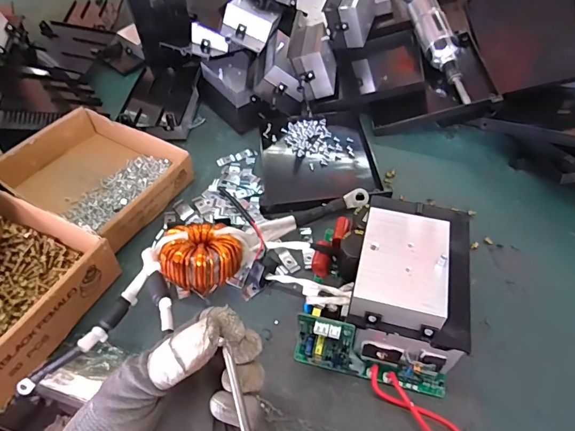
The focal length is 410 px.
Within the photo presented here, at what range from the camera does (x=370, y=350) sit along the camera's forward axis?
32.4 centimetres

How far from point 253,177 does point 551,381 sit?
0.34m

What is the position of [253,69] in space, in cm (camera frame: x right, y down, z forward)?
(-4.7, -20.0, 56.6)

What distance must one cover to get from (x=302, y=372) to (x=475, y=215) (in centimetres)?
24.9

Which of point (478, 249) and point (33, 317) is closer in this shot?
point (33, 317)

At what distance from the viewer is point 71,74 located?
1.982 ft

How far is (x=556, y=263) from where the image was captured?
40.3cm

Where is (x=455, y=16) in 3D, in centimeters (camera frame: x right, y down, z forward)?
(26.0, -30.8, 64.1)

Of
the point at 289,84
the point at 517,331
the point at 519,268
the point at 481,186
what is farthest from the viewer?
the point at 289,84

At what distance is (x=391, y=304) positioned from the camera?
27.4 cm

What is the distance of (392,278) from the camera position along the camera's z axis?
0.940ft

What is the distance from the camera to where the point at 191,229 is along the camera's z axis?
381 mm

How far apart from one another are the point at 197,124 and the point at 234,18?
0.15 meters

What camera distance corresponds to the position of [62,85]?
580 mm

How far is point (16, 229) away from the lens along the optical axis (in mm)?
430

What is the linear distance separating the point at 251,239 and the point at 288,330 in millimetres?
90

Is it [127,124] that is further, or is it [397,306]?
[127,124]

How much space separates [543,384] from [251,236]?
10.71 inches

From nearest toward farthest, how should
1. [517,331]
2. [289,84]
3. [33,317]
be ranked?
[33,317] < [517,331] < [289,84]

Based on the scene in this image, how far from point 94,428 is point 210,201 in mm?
279

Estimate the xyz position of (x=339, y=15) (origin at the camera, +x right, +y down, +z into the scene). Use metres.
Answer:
(0.071, -0.276, 0.571)

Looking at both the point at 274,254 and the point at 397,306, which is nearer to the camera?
the point at 397,306

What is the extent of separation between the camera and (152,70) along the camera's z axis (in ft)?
1.97
